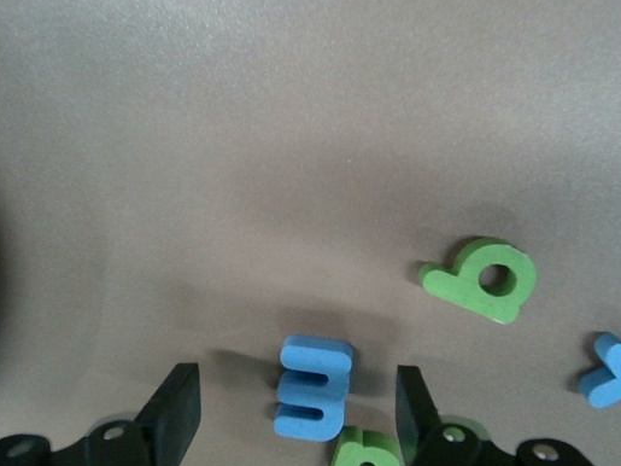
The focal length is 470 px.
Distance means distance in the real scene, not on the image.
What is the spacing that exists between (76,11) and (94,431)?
11.9cm

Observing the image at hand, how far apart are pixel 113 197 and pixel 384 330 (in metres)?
0.101

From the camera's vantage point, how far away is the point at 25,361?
0.176 meters

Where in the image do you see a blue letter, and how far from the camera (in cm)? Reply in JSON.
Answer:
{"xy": [316, 386], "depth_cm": 16.0}

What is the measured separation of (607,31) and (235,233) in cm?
12.6

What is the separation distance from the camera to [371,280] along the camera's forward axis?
15.5 centimetres

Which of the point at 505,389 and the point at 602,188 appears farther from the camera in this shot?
the point at 505,389

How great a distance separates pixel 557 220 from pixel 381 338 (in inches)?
2.71

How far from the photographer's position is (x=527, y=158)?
0.140 m

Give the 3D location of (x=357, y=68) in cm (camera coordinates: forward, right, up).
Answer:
(13.7, 1.4, 4.9)

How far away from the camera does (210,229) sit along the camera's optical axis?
15.6 centimetres

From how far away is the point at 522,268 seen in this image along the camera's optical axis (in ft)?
0.465

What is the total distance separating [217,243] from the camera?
0.157 metres

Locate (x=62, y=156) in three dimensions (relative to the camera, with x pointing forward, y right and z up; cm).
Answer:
(15.3, -8.1, 2.5)

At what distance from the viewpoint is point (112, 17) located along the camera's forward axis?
14.0 centimetres

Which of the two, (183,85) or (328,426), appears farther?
(328,426)

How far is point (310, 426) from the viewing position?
0.165 metres

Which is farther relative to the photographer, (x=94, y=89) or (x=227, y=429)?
(x=227, y=429)
